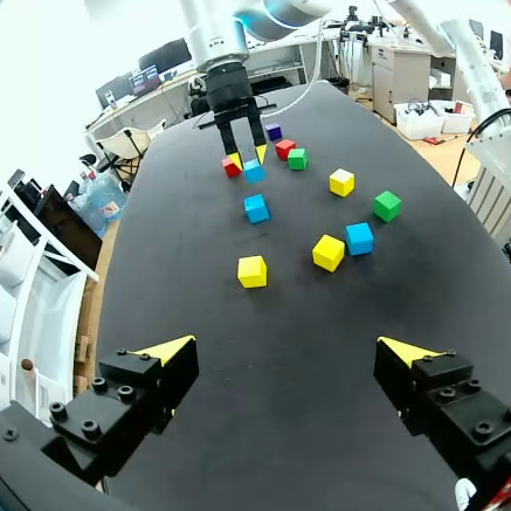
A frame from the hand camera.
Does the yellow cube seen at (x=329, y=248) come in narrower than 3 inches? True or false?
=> true
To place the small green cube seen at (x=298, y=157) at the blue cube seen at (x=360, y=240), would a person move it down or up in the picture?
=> down
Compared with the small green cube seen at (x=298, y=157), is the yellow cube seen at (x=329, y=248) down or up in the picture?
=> down
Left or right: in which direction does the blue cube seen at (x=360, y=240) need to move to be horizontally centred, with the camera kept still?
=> left
